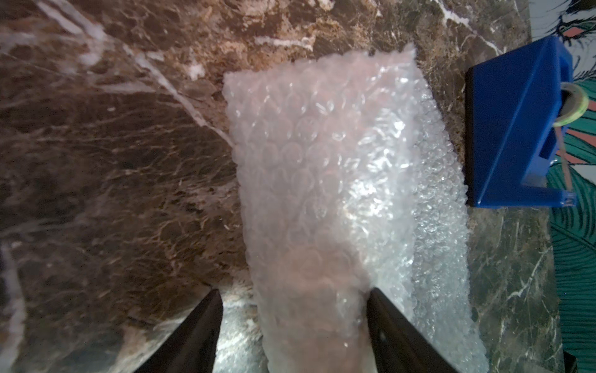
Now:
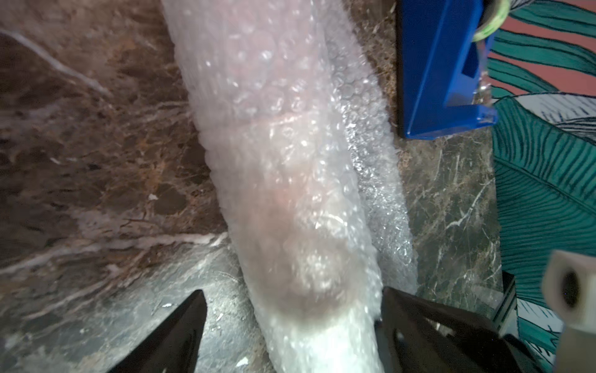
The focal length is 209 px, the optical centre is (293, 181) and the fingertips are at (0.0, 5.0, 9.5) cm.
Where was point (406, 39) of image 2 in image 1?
[478, 117]
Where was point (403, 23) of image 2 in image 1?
[473, 102]
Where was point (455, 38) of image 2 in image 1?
[534, 126]
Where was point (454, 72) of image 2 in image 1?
[532, 156]
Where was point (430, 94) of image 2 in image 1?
[503, 171]
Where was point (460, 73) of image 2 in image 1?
[537, 156]
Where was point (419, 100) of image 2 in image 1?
[491, 175]
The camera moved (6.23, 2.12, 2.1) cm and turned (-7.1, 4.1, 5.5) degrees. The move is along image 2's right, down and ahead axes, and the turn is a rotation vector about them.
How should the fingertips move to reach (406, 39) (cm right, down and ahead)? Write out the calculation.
In image 1: (478, 117)
Lens distortion: small
Corrected for the turn = (478, 117) rotated by (7.1, -4.1, -5.5) degrees = (453, 75)
Shift in x = 453 - 406 = 47 px
Pixels from centre = 453 - 293 = 160 px
Depth = (focal length · move right - pixels from centre · move ahead) / shift = (209 · 6.23 - 160 · 2.1) / 47 = (1302.07 - 336) / 47 = 966.07 / 47 = 20.6 cm
Right of the camera ≈ 11.3 cm
Down from the camera ≈ -13.2 cm
From the fingertips = (right, down, depth) - fingertips = (11.3, -13.2, 20.6) - (0.0, 5.0, 9.5) = (11.3, -18.2, 11.1) cm
Is that point where the fingertips would close? no
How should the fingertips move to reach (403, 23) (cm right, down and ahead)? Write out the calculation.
In image 1: (473, 102)
Lens distortion: small
Corrected for the turn = (473, 102) rotated by (7.1, -4.1, -5.5) degrees = (449, 60)
Shift in x = 449 - 403 = 46 px
Pixels from centre = 449 - 293 = 156 px
Depth = (focal length · move right - pixels from centre · move ahead) / shift = (209 · 6.23 - 156 · 2.1) / 46 = (1302.07 - 327.6) / 46 = 974.47 / 46 = 21.2 cm
Right of the camera ≈ 11.3 cm
Down from the camera ≈ -15.1 cm
From the fingertips = (right, down, depth) - fingertips = (11.3, -15.1, 21.2) - (0.0, 5.0, 9.5) = (11.3, -20.1, 11.7) cm
Is that point where the fingertips would close? no
